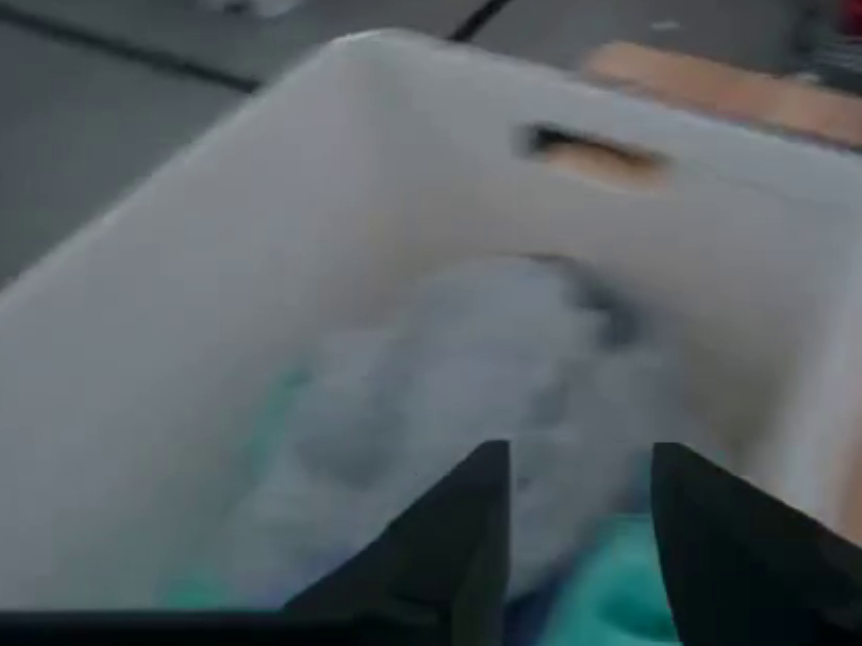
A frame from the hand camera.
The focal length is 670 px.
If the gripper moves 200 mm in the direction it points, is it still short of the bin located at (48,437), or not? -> nope
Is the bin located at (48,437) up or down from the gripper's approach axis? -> down
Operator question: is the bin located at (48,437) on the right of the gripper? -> nope
